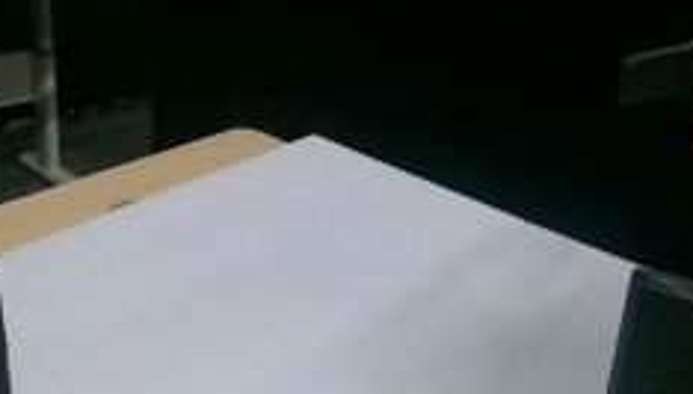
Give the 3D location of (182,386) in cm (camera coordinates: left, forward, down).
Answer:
(9.7, 36.4, 11.2)

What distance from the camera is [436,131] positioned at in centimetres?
110.1

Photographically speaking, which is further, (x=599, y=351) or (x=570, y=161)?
(x=570, y=161)

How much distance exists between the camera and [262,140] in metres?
0.766

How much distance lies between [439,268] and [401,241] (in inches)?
1.70

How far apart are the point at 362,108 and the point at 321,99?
11.2 cm

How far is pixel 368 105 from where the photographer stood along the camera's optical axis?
118.9 centimetres

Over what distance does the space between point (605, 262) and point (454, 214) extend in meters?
0.135

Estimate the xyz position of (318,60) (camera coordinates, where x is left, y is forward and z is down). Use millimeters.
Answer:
(58, 1253, -257)

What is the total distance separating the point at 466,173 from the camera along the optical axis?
1.072m

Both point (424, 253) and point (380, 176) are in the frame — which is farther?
point (380, 176)

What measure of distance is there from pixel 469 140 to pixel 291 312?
2.214ft

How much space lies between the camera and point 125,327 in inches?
15.67

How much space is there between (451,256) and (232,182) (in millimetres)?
212

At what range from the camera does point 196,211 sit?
1.792 ft

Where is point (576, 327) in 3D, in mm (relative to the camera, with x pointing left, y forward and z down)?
(-169, 501, 98)

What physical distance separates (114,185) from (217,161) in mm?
124

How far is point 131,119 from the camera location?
2614 millimetres

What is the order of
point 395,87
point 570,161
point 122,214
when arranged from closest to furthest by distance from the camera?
1. point 122,214
2. point 570,161
3. point 395,87

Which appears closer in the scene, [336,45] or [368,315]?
[368,315]

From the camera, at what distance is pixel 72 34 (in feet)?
8.101

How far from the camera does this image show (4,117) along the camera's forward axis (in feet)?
7.606

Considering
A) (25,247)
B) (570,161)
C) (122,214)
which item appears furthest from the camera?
(570,161)
